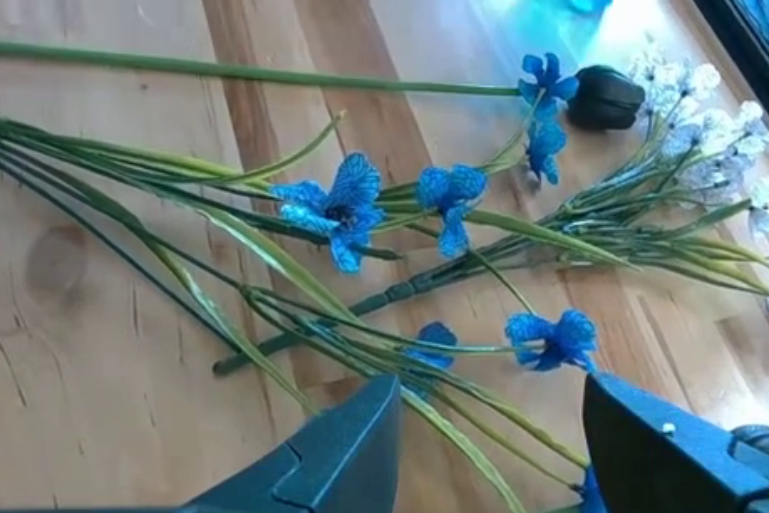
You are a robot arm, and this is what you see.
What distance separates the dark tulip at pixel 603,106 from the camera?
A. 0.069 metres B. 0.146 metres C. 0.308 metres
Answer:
C
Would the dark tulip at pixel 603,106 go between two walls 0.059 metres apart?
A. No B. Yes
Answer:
B
